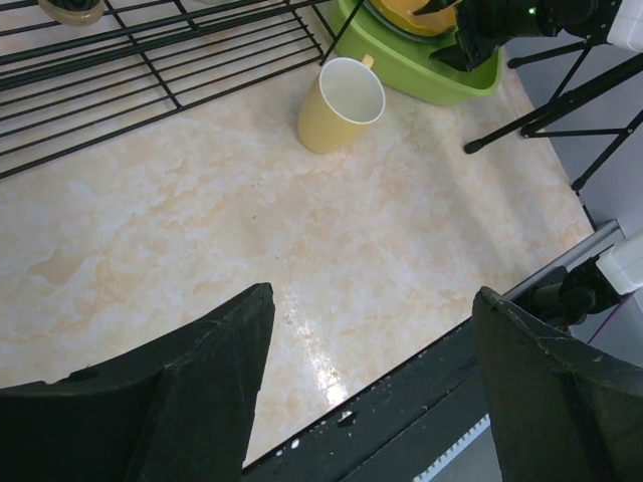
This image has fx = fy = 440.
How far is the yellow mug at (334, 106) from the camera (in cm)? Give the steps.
True span ≈ 11.4 cm
Opposite edges: (300, 138), (372, 72)
Span in pixels = √((372 - 300)² + (138 - 72)²) = 98 px
Distance = focal length · true span / span in pixels = 440 · 11.4 / 98 = 51.2 cm
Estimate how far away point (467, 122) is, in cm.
70.8
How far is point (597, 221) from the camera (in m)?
0.872
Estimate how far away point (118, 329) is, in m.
0.395
